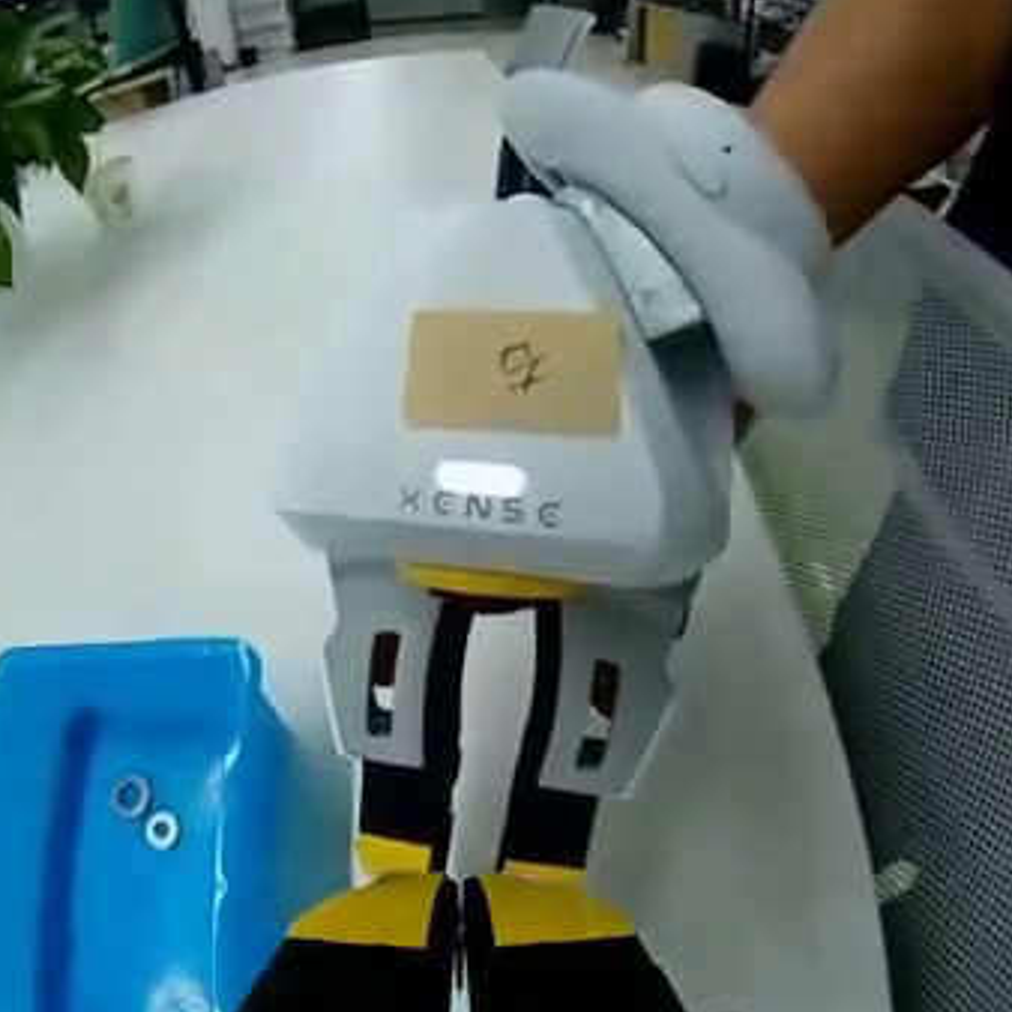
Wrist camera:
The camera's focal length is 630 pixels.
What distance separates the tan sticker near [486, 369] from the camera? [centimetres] about 6.9 cm
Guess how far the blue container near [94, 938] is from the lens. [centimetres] about 19.0 cm
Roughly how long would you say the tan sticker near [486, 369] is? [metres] about 0.024 m
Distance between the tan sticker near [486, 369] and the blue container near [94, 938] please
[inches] about 9.8 in
